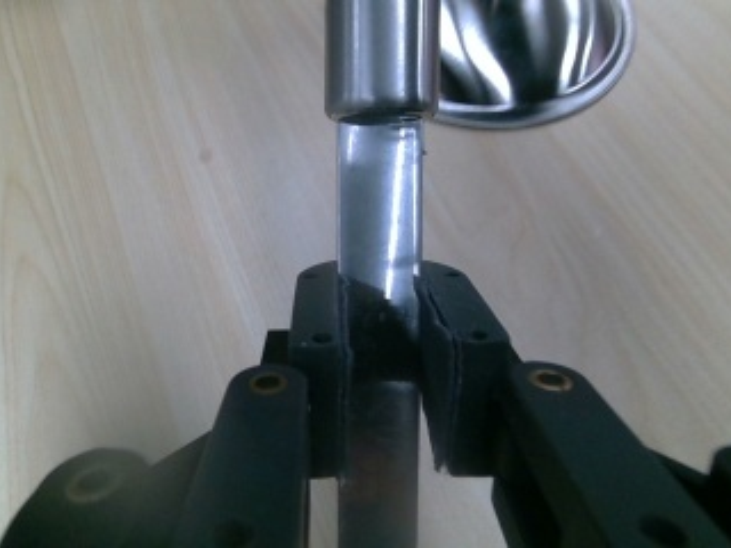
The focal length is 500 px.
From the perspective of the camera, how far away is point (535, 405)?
0.214 feet

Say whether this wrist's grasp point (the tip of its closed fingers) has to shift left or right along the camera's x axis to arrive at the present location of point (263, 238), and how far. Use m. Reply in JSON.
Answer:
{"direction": "left", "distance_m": 0.041}

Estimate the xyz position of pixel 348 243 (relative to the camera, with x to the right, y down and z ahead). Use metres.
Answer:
(-0.003, -0.006, 0.093)

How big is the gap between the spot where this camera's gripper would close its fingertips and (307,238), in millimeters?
86

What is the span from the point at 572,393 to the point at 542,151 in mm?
167

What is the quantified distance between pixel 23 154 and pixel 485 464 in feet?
0.727

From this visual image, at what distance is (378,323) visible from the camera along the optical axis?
9.2 centimetres

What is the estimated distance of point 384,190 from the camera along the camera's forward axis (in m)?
0.091

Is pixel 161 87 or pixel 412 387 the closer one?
pixel 412 387

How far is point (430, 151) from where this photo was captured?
0.211m

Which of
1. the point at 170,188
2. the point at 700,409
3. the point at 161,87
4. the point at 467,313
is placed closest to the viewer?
the point at 467,313

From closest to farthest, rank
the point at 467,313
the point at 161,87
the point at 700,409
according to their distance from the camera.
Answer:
the point at 467,313
the point at 700,409
the point at 161,87

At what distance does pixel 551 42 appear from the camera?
0.224 meters

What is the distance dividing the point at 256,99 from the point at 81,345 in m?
0.127

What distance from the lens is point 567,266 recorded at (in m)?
0.193

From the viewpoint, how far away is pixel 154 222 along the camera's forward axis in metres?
0.192

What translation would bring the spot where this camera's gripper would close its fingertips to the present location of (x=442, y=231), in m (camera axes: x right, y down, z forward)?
(0.028, -0.023, 0.083)

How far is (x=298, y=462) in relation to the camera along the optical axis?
2.15 inches

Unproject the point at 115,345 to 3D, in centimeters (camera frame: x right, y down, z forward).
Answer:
(-8.9, 2.6, 17.1)

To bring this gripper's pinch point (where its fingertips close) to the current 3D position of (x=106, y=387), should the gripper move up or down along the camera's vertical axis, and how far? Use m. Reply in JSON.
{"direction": "down", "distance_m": 0.033}

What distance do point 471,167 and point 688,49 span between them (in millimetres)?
128

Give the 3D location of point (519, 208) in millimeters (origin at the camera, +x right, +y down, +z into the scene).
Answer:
(61, -26, 202)

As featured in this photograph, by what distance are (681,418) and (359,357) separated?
0.450 ft

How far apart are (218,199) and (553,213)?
0.134 meters

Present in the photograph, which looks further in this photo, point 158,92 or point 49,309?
point 158,92

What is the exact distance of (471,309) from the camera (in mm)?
85
